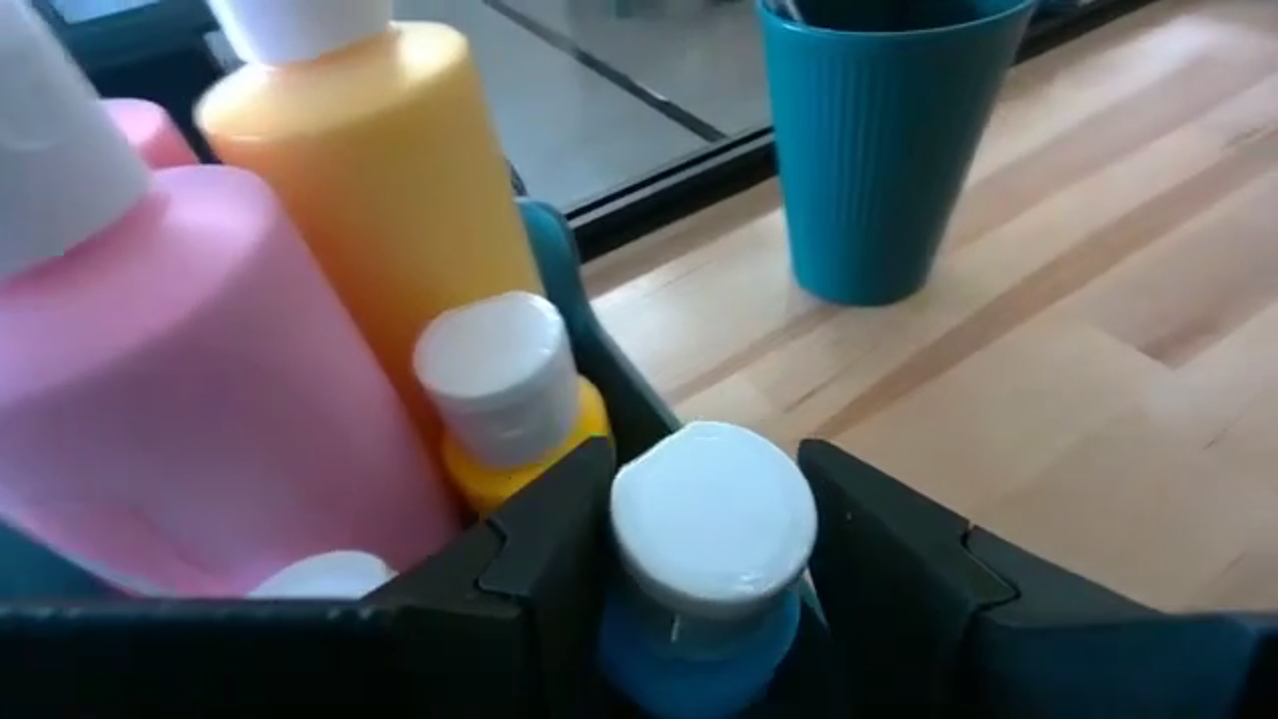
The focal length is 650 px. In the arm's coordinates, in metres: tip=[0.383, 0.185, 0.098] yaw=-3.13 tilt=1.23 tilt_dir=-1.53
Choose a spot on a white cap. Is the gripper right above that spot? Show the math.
White cap: at (494, 368)
Where the gripper would land: (702, 477)
Error right in the picture ≈ -0.034 m
Error up in the picture ≈ 0.008 m
Picture right, in the arm's axes = (cos(yaw), sin(yaw)) = (cos(-3.13), sin(-3.13)) = (-1.000, -0.012)
Picture up, in the arm's axes = (-sin(yaw), cos(yaw)) = (0.012, -1.000)
Move = error right · picture right + error up · picture up = -0.034 · (-1.000, -0.012) + 0.008 · (0.012, -1.000) = (0.034, -0.008) m
Target = tip + move = (0.383, 0.185) + (0.034, -0.008) = (0.417, 0.177) m
Length of the move = √(0.034² + (-0.008)²) = 0.035 m
Lined up (within 0.02 m)? 0.035 ≥ 0.02, so no
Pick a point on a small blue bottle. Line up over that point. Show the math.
Small blue bottle: at (711, 508)
Where the gripper would land: (702, 477)
Error right in the picture ≈ 0.000 m
Error up in the picture ≈ -0.018 m
Picture right, in the arm's axes = (cos(yaw), sin(yaw)) = (cos(-3.13), sin(-3.13)) = (-1.000, -0.012)
Picture up, in the arm's axes = (-sin(yaw), cos(yaw)) = (0.012, -1.000)
Move = error right · picture right + error up · picture up = 0.000 · (-1.000, -0.012) + (-0.018) · (0.012, -1.000) = (0.000, 0.018) m
Target = tip + move = (0.383, 0.185) + (0.000, 0.018) = (0.383, 0.203) m
Length of the move = √(0.000² + 0.018²) = 0.018 m
Lined up before the move (within 0.02 m)? 0.018 < 0.02, so yes
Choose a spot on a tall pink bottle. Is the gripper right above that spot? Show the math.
Tall pink bottle: at (214, 458)
Where the gripper would land: (702, 477)
Error right in the picture ≈ -0.058 m
Error up in the picture ≈ -0.022 m, after correcting for the viewing angle (in raw pixels, the point is above the landing spot)
Picture right, in the arm's axes = (cos(yaw), sin(yaw)) = (cos(-3.13), sin(-3.13)) = (-1.000, -0.012)
Picture up, in the arm's axes = (-sin(yaw), cos(yaw)) = (0.012, -1.000)
Move = error right · picture right + error up · picture up = -0.058 · (-1.000, -0.012) + (-0.022) · (0.012, -1.000) = (0.058, 0.023) m
Target = tip + move = (0.383, 0.185) + (0.058, 0.023) = (0.441, 0.208) m
Length of the move = √(0.058² + 0.023²) = 0.062 m
Lined up (within 0.02 m)? 0.062 ≥ 0.02, so no
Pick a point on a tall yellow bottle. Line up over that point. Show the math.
Tall yellow bottle: at (348, 112)
Where the gripper would land: (702, 477)
Error right in the picture ≈ -0.053 m
Error up in the picture ≈ 0.030 m
Picture right, in the arm's axes = (cos(yaw), sin(yaw)) = (cos(-3.13), sin(-3.13)) = (-1.000, -0.012)
Picture up, in the arm's axes = (-sin(yaw), cos(yaw)) = (0.012, -1.000)
Move = error right · picture right + error up · picture up = -0.053 · (-1.000, -0.012) + 0.030 · (0.012, -1.000) = (0.053, -0.029) m
Target = tip + move = (0.383, 0.185) + (0.053, -0.029) = (0.436, 0.156) m
Length of the move = √(0.053² + (-0.029)²) = 0.060 m
Lined up before the move (within 0.02 m)? 0.060 ≥ 0.02, so no
